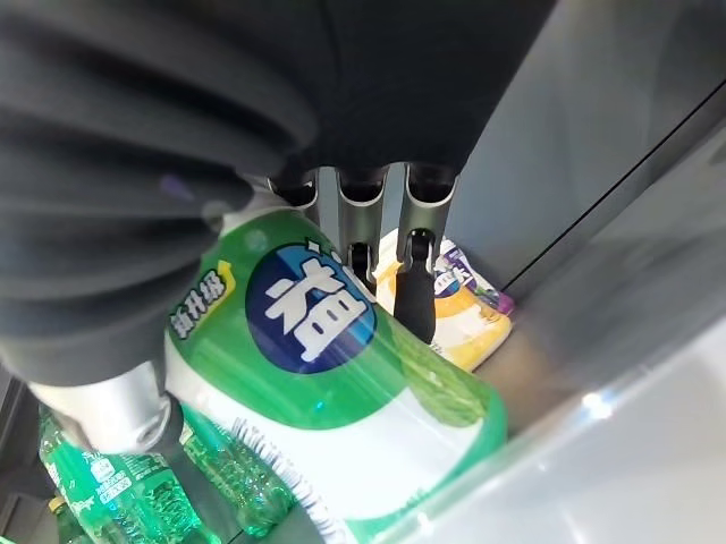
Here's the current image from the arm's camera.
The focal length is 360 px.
Operator: Please report the distance between the lens and the point at (438,500).
Robot: 6.6 cm
Operator: Is the point at (652,376) located more distant from the camera compared to the point at (347,289)? (yes/no)
Robot: No
Operator: Determine the distance from the point at (479,115) to the point at (432,367).
Robot: 5.1 cm
Operator: Of the point at (432,367) and the point at (709,116), which lies nearer to the camera?
Robot: The point at (432,367)
